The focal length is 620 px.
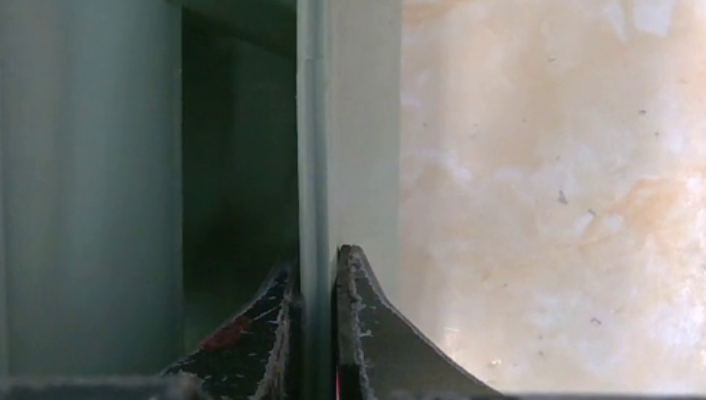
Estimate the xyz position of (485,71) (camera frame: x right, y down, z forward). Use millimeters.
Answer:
(49, -48, 231)

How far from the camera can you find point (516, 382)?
0.23 meters

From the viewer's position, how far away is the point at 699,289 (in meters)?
0.22

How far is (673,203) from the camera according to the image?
21.9cm

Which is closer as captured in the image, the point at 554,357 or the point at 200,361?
the point at 200,361

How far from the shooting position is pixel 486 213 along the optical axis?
234mm

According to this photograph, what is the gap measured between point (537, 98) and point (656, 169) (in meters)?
0.05

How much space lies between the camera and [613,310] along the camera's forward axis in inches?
8.88

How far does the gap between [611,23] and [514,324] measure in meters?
0.11

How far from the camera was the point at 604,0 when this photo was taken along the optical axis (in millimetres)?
220

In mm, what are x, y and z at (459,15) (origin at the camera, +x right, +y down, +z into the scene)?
(40, -70, 232)

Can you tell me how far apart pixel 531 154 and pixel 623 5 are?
6.1 centimetres

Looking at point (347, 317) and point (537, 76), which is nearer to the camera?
point (347, 317)

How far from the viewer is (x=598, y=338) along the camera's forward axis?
0.23m

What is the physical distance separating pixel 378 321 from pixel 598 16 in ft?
0.56

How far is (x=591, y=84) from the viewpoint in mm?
223

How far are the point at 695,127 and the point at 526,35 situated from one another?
6.6 cm

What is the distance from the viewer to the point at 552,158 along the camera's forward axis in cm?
22.7

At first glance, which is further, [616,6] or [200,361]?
[616,6]

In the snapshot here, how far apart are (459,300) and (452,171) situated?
0.159ft

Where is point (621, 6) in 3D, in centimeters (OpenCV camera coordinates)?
(9.5, -6.9, 21.8)
